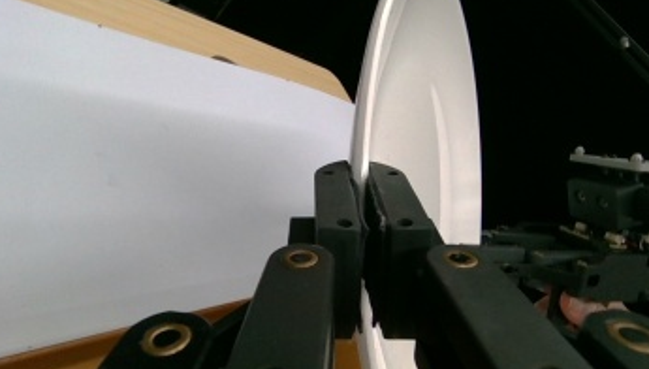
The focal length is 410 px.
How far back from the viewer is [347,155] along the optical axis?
48.3cm

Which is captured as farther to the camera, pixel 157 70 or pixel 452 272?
pixel 157 70

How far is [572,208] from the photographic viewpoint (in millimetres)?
294

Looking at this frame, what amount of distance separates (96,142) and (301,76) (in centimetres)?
33.5

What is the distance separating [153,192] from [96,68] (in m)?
0.098

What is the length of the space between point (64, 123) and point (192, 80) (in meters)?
0.126

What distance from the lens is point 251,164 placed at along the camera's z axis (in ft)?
1.100

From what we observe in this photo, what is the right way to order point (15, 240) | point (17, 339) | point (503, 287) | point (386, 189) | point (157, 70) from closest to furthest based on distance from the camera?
point (503, 287), point (386, 189), point (17, 339), point (15, 240), point (157, 70)

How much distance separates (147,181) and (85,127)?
47 millimetres

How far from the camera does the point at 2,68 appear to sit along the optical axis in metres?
0.228

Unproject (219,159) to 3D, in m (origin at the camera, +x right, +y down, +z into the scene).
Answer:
(-0.080, -0.019, 0.311)

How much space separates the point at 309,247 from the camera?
0.259 ft

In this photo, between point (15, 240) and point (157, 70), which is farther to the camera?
point (157, 70)

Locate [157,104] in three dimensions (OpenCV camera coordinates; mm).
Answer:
(-121, -58, 297)

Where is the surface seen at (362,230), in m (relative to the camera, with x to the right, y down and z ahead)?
(0.008, 0.010, 0.086)

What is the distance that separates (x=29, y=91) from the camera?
0.232 meters

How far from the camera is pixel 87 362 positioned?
6.86 inches

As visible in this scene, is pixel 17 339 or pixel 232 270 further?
pixel 232 270

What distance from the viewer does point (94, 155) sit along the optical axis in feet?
0.781

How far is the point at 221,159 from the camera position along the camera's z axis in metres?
0.313

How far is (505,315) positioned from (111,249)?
207mm

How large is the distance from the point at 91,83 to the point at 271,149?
0.488ft

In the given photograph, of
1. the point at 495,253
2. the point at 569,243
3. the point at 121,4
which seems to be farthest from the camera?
the point at 121,4
